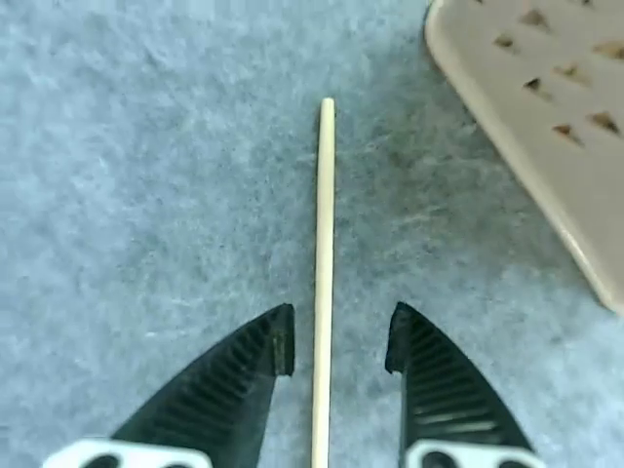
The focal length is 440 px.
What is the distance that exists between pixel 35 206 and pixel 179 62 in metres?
0.068

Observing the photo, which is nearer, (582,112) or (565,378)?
(582,112)

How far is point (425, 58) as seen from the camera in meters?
0.158

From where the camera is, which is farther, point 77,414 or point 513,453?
point 77,414

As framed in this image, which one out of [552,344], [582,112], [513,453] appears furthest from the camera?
[552,344]

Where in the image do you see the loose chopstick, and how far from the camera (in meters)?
(324, 243), 0.155 meters

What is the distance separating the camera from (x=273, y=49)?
0.502 ft

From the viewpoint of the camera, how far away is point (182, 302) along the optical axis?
152 millimetres

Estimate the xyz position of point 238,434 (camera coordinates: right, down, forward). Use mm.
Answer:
(-16, 37, 81)

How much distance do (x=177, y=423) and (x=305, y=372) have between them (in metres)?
0.079

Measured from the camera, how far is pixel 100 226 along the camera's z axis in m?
0.149

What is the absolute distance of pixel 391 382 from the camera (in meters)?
0.160

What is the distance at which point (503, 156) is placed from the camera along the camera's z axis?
15.9cm

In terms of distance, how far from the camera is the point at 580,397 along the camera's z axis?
0.552ft

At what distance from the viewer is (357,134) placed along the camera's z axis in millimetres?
156

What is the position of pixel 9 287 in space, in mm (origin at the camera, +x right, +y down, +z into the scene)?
(-104, 17, 146)

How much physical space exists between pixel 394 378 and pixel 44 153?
143mm

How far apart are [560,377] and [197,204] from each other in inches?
5.86
